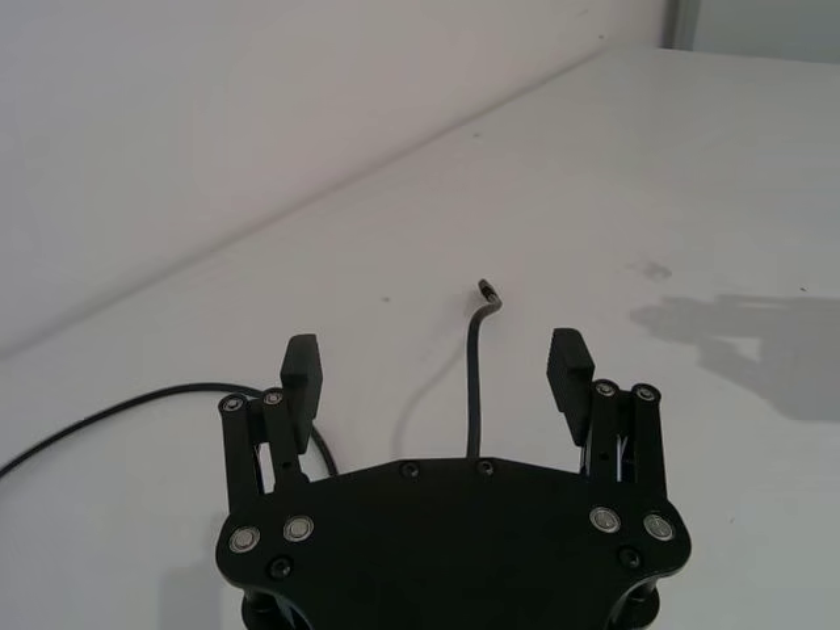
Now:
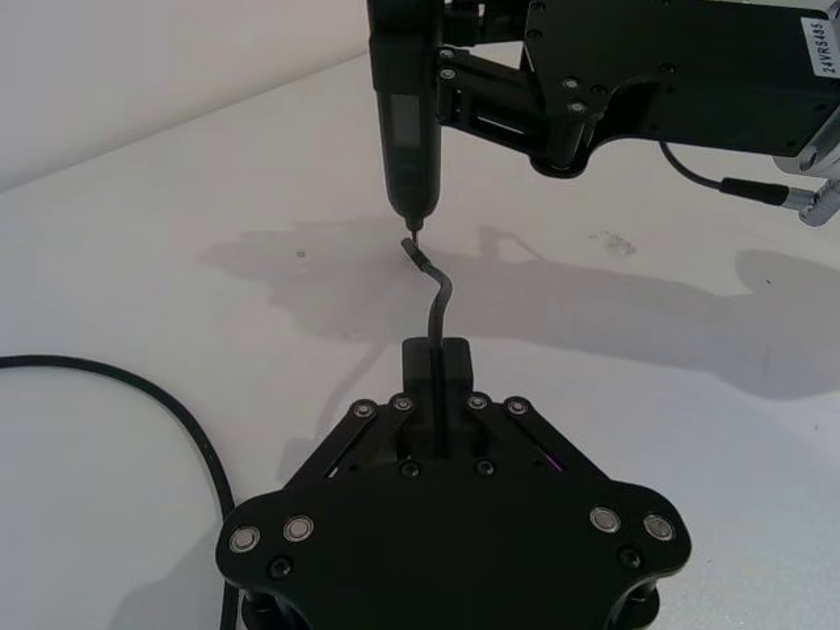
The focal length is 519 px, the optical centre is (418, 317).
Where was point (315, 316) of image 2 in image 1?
[398, 345]
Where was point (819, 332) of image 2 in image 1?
out of view
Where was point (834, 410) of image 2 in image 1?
out of view
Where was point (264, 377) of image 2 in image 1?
[359, 391]
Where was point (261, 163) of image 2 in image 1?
[358, 235]
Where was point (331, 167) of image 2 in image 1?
[412, 232]
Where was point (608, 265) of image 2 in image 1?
[645, 288]
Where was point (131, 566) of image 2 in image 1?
hidden
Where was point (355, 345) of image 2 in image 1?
[428, 364]
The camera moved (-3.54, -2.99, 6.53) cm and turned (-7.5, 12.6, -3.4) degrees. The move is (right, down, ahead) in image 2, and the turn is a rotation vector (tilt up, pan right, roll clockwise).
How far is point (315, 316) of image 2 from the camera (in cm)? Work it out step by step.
In image 1: (398, 345)
Lens distortion: small
With the camera's turn undone = (398, 345) rotated by (7.5, -12.6, 3.4) degrees = (281, 272)
Shift in y = 272 - 316 = -44 px
Pixels from centre = 272 - 317 = -45 px
Depth = (focal length * move down - pixels from centre * move ahead) / shift = (519 * (-2.99) - (-45) * 6.53) / (-44) = (-1551.81 - (-293.85)) / (-44) = -1257.96 / (-44) = 28.6 cm
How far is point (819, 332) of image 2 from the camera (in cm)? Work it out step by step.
In image 1: out of view, so can't triangulate
Depth ~ 27.5 cm
